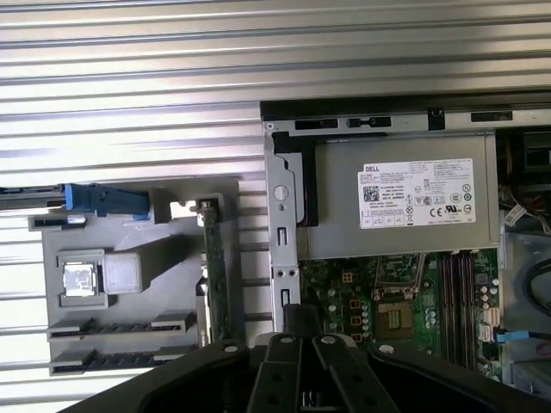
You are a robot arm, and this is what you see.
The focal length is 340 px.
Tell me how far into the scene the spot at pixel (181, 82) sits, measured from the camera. 37.5 cm
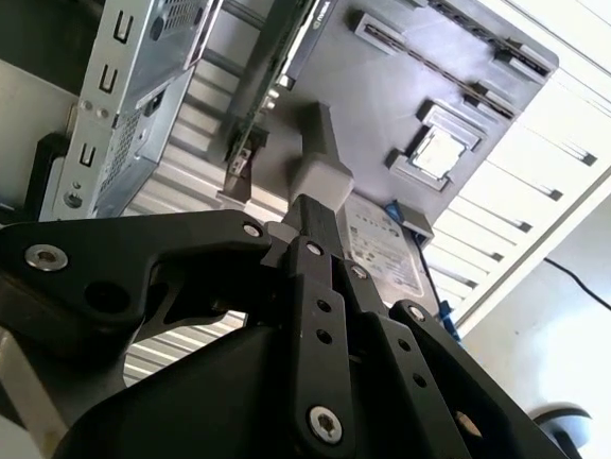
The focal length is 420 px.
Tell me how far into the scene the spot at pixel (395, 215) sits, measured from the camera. 37.6 cm
